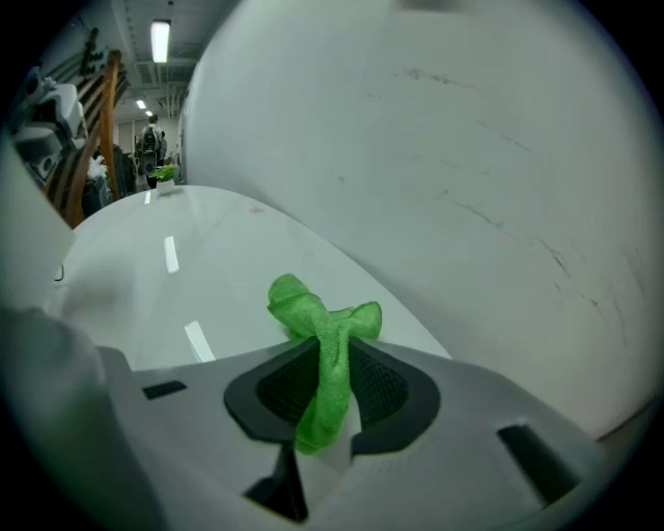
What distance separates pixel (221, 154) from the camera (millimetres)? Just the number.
579
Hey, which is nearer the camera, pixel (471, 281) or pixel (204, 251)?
pixel (471, 281)
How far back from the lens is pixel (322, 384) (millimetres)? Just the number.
97
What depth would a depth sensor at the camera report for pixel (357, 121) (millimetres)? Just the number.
194
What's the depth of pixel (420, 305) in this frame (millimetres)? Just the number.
228
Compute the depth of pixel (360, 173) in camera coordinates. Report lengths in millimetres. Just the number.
225
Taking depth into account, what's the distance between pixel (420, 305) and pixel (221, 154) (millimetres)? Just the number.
983
